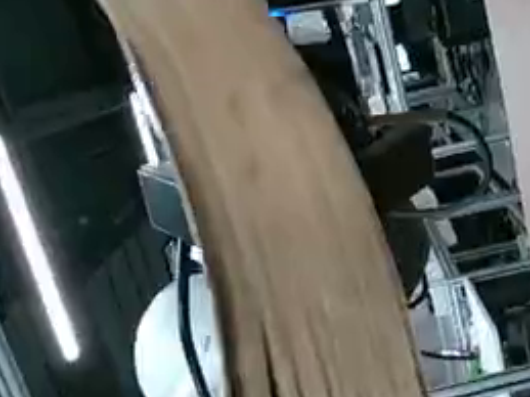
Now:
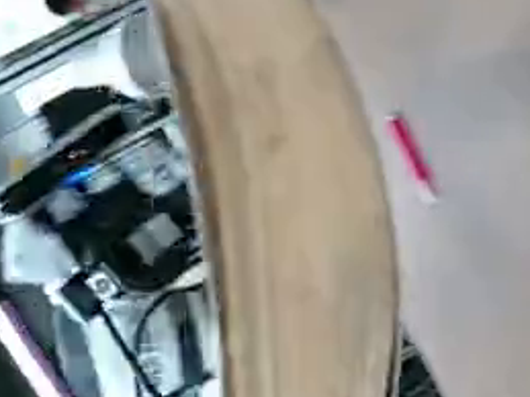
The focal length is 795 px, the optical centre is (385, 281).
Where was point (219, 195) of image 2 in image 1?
moved
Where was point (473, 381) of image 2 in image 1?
out of view
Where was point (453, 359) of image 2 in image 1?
out of view
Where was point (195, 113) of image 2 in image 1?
moved
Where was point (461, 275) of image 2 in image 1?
out of view
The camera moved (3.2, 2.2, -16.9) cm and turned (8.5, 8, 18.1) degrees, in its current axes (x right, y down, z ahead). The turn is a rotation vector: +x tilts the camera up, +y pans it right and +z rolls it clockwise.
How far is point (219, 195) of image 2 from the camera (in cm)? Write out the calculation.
Match in image 1: it moved, so can't triangulate
Depth by eye ≈ 11.2 cm
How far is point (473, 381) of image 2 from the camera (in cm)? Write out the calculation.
Match in image 1: out of view, so can't triangulate
Depth by eye ≈ 153.9 cm
